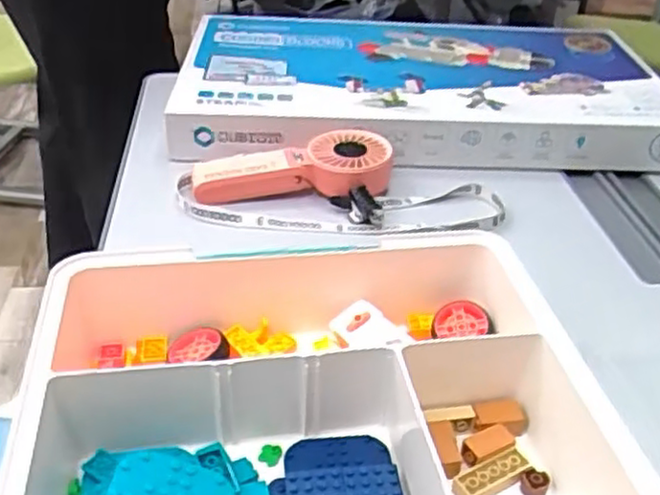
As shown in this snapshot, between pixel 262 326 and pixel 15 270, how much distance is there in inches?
47.11

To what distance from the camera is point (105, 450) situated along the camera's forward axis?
411mm

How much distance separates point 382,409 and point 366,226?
0.24m

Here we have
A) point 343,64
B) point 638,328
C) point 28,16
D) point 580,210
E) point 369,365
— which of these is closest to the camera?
point 369,365

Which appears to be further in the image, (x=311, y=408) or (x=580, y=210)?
(x=580, y=210)

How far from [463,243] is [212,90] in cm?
36.1

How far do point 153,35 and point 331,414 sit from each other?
81.1 cm

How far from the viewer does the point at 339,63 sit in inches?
32.61

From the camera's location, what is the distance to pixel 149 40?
1.08m

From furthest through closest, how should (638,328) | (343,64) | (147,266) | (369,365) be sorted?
(343,64) > (638,328) > (147,266) > (369,365)

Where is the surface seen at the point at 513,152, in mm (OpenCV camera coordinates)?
(187, -96, 727)

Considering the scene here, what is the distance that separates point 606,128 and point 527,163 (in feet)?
0.28

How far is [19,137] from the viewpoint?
2035mm

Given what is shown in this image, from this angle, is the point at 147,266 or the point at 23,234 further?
the point at 23,234

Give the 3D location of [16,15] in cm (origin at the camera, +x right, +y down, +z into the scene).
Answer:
(-43.6, -32.3, 103.0)

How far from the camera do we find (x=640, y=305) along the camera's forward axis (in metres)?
0.56

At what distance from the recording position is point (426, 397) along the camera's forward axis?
439 mm

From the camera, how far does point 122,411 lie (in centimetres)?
40.1

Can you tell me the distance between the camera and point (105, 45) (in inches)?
41.68

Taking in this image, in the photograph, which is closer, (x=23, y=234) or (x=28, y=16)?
(x=28, y=16)

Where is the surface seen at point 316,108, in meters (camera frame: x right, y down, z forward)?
(-0.013, -0.140, 0.730)

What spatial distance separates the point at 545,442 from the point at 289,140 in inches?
15.70

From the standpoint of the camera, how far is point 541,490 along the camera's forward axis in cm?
40.1
